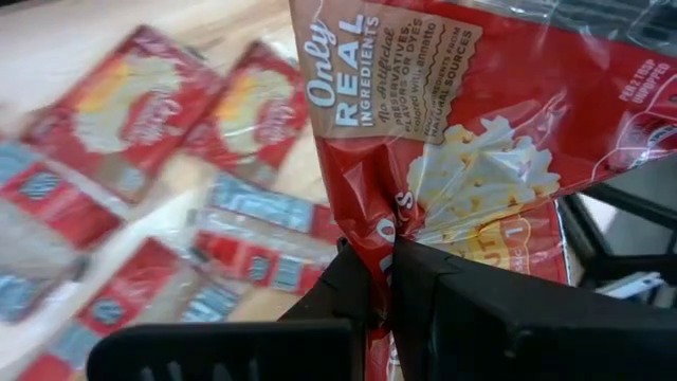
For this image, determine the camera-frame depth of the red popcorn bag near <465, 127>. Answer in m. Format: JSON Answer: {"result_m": 0.11}
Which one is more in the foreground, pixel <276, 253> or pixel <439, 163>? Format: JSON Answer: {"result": "pixel <439, 163>"}
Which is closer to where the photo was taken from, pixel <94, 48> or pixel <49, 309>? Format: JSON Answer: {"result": "pixel <49, 309>"}
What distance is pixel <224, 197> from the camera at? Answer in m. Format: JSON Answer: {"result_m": 0.39}
